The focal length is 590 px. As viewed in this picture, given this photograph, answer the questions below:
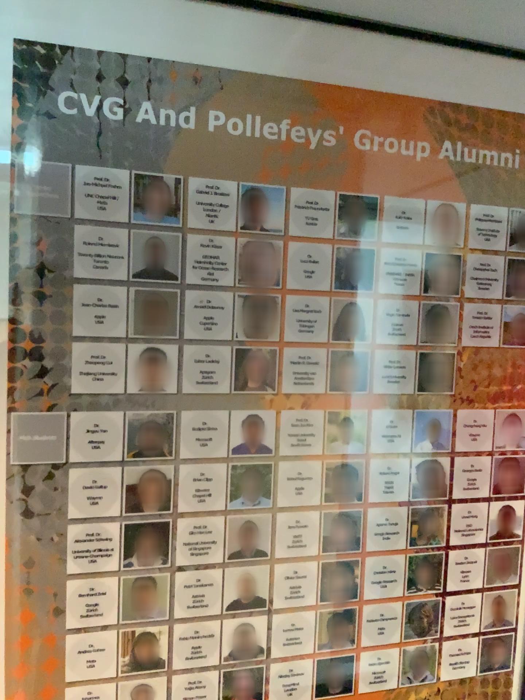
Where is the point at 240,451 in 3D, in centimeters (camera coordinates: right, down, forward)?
(-3, 16, 88)

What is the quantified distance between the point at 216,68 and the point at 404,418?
0.60 metres

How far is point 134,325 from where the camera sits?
828 mm

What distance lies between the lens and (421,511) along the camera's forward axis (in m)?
0.97

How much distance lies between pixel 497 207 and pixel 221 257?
1.56ft

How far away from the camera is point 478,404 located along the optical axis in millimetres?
986

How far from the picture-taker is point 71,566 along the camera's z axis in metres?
0.83

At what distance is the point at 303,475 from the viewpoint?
35.7 inches

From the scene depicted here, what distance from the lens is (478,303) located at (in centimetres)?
97

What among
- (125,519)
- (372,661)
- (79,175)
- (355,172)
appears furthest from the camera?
(372,661)

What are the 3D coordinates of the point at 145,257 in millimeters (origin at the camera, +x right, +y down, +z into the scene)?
(-164, -120, 826)

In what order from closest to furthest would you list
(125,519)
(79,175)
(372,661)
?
(79,175), (125,519), (372,661)

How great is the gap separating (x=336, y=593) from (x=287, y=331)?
430mm

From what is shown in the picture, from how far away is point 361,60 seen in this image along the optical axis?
2.92ft

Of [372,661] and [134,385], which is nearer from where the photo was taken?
[134,385]

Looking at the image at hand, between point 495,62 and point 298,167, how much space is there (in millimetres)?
386

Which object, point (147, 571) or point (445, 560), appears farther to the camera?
point (445, 560)

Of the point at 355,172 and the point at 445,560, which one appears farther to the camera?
the point at 445,560

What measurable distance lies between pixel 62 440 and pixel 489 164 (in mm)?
792

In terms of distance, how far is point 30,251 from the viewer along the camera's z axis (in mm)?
783

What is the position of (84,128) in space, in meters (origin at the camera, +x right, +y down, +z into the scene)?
(-0.24, -0.29, 0.79)

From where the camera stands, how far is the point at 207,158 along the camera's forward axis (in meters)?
0.84

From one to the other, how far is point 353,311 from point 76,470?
0.47 metres
